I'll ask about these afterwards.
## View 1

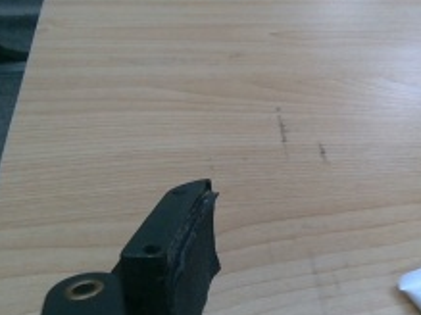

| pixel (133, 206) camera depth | 212 millimetres |
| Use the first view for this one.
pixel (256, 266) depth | 188 millimetres |
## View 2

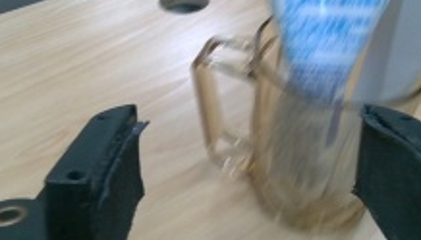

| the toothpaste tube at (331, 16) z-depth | 148 millimetres |
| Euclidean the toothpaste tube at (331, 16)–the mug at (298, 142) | 57 millimetres |
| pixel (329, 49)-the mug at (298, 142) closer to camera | pixel (329, 49) |
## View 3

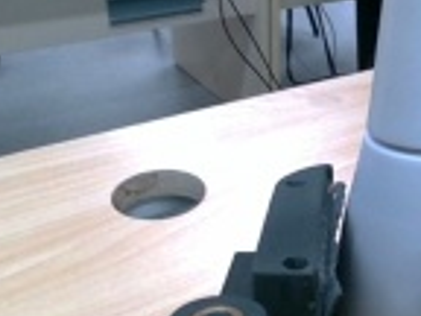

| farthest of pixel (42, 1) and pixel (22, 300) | pixel (42, 1) |
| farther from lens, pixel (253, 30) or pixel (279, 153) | pixel (253, 30) |
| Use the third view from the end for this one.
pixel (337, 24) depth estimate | 322 millimetres |
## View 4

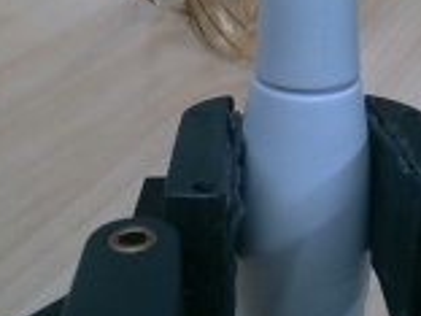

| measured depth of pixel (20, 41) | 294 millimetres |
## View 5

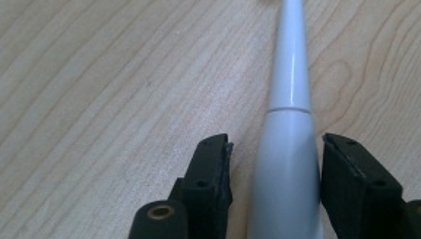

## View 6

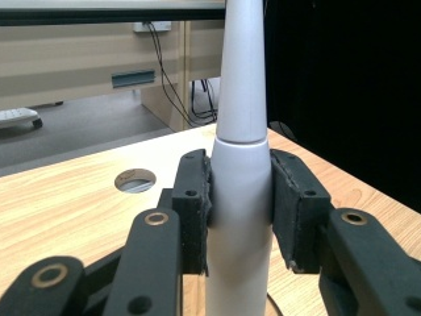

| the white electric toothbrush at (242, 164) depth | 91 millimetres |
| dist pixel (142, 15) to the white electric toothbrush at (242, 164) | 1028 millimetres |
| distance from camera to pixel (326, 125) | 1133 millimetres |
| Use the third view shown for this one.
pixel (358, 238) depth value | 90 millimetres |
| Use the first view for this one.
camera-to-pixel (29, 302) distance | 182 millimetres |
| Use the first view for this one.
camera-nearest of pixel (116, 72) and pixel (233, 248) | pixel (233, 248) |
